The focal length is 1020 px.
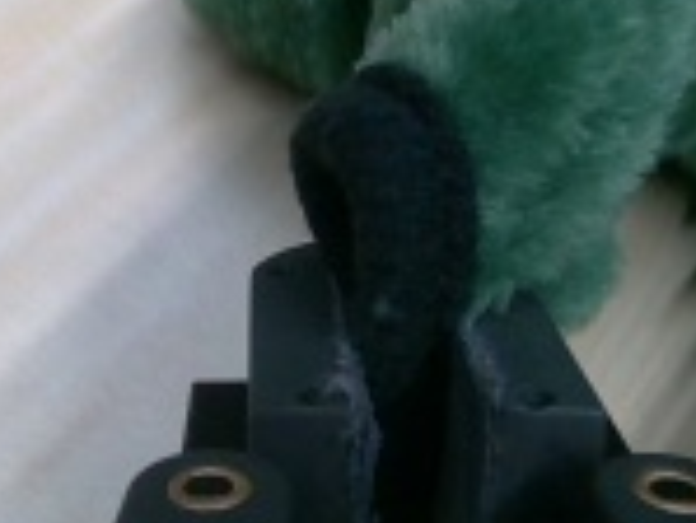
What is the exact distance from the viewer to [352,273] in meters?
0.09

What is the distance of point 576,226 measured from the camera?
0.10 meters

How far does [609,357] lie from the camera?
14.3 cm

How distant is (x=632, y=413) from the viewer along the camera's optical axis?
0.455ft

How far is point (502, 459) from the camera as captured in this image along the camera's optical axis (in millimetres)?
78

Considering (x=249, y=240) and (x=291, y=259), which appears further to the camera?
(x=249, y=240)

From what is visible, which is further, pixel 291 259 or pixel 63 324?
pixel 63 324

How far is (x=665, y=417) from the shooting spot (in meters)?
0.14

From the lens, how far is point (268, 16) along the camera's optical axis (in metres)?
0.14

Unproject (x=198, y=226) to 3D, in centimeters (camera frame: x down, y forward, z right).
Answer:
(-0.5, 14.5, -2.2)

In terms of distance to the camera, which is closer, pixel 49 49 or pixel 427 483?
pixel 427 483

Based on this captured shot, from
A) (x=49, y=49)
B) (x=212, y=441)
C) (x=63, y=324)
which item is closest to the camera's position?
(x=212, y=441)

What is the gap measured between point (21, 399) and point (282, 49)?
6.0 centimetres

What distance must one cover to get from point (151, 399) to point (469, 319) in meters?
0.06

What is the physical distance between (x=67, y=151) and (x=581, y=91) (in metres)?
0.08

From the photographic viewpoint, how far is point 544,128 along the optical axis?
0.09m

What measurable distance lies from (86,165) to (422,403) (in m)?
0.08

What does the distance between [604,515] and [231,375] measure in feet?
0.24

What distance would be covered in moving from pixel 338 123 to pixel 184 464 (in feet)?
0.11

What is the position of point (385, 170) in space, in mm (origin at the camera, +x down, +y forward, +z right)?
(-8, 87, 3)

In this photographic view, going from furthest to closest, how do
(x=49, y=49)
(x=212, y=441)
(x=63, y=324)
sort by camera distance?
(x=49, y=49)
(x=63, y=324)
(x=212, y=441)

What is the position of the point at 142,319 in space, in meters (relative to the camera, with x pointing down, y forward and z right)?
(0.008, 0.137, -0.028)

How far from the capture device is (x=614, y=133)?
9.7cm
